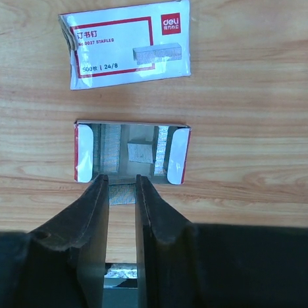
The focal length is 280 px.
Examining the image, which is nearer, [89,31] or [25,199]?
[89,31]

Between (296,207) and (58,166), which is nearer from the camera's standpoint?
(58,166)

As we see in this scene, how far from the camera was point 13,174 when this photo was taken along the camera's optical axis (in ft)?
0.576

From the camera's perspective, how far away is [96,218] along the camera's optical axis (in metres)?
0.089

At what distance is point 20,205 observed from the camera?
0.184m

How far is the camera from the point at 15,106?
161mm

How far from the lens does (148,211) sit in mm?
95

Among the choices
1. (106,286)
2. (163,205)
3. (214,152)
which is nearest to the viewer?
(163,205)

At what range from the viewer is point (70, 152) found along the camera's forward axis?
17.6 cm

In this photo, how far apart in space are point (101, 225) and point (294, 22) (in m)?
0.157

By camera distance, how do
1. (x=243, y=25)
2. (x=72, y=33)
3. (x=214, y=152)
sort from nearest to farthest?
1. (x=72, y=33)
2. (x=243, y=25)
3. (x=214, y=152)

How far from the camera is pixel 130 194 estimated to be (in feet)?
0.620

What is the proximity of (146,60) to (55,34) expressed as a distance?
5.3 centimetres

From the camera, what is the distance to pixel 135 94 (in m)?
0.170

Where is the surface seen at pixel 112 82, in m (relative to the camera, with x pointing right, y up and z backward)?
(-0.023, 0.040, -0.154)

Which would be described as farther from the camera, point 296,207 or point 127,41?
point 296,207

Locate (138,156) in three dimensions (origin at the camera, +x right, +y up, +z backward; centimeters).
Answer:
(-1.0, -0.1, -17.8)

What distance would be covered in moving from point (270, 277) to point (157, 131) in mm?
147

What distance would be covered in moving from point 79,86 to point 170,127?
2.36 inches

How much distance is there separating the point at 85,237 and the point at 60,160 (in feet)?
0.383

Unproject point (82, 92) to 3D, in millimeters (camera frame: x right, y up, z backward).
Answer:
(-43, 37, -164)

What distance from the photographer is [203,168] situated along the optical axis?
195 millimetres

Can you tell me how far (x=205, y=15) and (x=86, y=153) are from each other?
0.341 feet
